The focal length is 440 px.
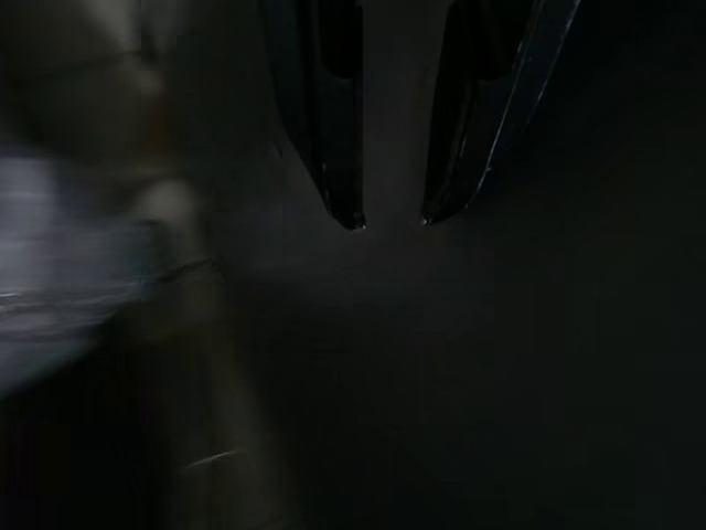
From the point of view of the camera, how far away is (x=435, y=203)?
0.096 metres

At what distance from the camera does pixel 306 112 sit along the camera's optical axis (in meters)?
0.072

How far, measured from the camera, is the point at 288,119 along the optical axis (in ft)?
0.243

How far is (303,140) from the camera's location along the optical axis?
78mm

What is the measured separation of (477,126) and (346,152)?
0.023 m

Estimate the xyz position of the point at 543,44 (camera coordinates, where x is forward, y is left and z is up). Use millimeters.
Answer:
(63, -27, 33)

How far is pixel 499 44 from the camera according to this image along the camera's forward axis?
65mm

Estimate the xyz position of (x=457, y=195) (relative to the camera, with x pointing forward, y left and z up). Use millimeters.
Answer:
(91, -21, 16)

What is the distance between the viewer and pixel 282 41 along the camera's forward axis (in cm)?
6.3

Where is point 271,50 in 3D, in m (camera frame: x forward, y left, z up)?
(0.065, 0.012, 0.033)

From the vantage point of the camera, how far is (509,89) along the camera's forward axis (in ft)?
0.224

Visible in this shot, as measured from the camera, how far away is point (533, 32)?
62 mm

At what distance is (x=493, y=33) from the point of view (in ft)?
0.215
